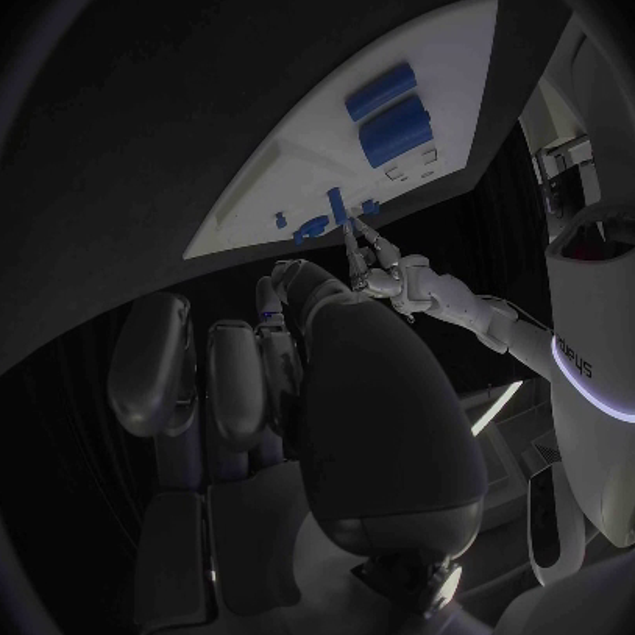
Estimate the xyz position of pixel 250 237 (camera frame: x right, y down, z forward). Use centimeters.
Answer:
(-10.3, -9.9, 30.8)

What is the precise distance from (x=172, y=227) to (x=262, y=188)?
4.02 inches

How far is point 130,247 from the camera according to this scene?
0.527 ft

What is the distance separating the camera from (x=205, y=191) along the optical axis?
0.520 ft

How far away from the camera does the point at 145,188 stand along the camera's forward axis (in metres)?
0.110

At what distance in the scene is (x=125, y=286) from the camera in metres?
0.226

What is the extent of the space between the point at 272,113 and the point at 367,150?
0.263ft

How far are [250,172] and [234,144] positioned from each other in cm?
2.9

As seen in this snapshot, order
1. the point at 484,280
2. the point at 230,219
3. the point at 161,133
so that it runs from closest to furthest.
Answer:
the point at 161,133
the point at 230,219
the point at 484,280

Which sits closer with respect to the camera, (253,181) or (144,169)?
(144,169)

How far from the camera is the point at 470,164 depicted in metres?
0.322

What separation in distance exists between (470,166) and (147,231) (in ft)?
1.789

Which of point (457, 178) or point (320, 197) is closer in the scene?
point (320, 197)

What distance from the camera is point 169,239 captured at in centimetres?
19.8

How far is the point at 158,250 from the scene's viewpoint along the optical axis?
205mm

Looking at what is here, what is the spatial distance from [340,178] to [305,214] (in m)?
0.091

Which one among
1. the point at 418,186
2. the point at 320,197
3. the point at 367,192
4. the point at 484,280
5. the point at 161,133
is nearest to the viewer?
the point at 161,133

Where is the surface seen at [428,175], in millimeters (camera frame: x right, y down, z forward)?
(196, -205, 316)

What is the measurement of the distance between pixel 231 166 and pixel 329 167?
9.9cm

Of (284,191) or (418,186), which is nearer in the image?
(284,191)

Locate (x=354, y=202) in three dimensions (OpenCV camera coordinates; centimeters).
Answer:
(6.5, -16.0, 34.2)

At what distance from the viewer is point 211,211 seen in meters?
0.188

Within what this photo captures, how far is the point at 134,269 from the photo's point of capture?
0.672 ft
